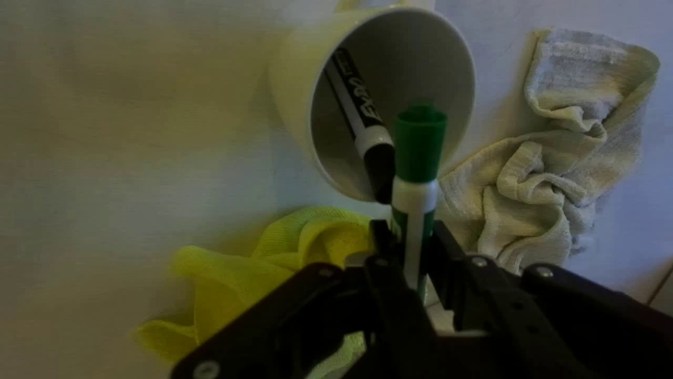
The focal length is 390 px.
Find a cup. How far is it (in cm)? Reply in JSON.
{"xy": [405, 45], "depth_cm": 19.4}
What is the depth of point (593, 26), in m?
0.323
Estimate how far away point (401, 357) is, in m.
0.077
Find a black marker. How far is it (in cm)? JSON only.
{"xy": [370, 135], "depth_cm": 17.4}
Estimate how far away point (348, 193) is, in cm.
16.6
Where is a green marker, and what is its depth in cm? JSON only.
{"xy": [421, 120], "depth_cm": 12.8}
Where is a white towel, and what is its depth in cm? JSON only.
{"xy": [524, 190], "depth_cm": 33.2}
